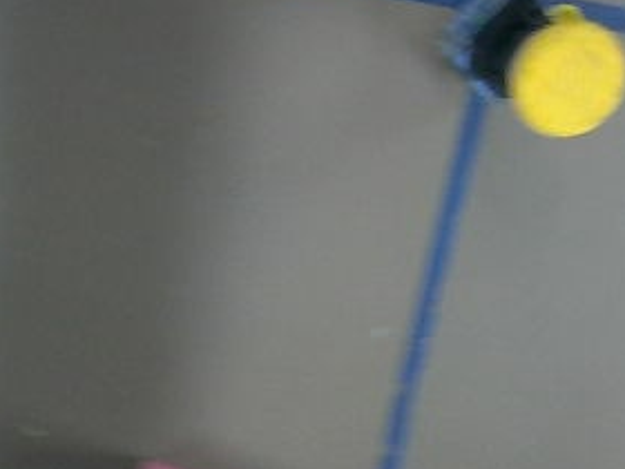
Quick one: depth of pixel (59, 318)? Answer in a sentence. From the viewpoint of this photo, pixel (59, 318) is 423 mm away.
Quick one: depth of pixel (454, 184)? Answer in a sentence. From the viewpoint of this photo, pixel (454, 184) is 436 mm away.
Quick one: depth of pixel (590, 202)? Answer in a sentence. From the viewpoint of this photo, pixel (590, 202) is 454 mm away.
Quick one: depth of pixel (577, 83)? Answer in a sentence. From the viewpoint of this photo, pixel (577, 83) is 346 mm away.
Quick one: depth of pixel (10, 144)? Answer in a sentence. From the viewpoint of this photo, pixel (10, 144) is 389 mm away.
